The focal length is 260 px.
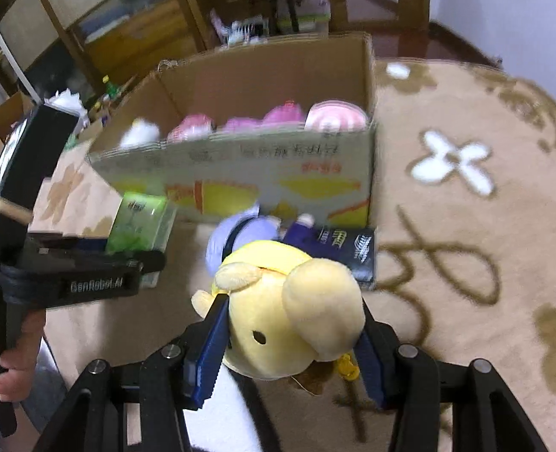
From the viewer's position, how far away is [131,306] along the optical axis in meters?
0.227

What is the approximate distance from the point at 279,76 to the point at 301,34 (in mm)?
1299

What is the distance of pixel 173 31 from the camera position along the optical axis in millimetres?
989

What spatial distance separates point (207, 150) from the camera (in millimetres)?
150

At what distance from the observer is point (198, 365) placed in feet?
0.222

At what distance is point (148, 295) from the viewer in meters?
0.229

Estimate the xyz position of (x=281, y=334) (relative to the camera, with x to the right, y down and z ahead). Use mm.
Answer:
(1, 40, 92)

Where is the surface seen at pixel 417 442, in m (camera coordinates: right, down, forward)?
(0.029, 0.046, 0.036)

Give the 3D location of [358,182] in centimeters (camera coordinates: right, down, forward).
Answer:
(4.8, -2.6, 15.1)

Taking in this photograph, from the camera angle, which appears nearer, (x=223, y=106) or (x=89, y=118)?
(x=223, y=106)

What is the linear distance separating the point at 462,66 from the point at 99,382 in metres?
0.527

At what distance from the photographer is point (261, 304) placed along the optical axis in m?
0.095

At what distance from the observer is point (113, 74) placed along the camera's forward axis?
1.119m

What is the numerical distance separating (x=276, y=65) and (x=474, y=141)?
0.225 metres

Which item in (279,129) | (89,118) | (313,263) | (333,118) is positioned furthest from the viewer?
(89,118)

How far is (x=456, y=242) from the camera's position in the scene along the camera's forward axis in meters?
0.176

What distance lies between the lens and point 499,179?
0.608 feet

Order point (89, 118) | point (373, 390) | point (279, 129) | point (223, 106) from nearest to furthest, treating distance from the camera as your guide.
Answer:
point (373, 390) → point (279, 129) → point (223, 106) → point (89, 118)

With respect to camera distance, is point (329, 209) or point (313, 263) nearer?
point (313, 263)

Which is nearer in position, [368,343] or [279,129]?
[368,343]

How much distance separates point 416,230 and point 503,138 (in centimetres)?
17.8

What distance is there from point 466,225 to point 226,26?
1.456m

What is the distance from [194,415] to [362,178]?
215 mm
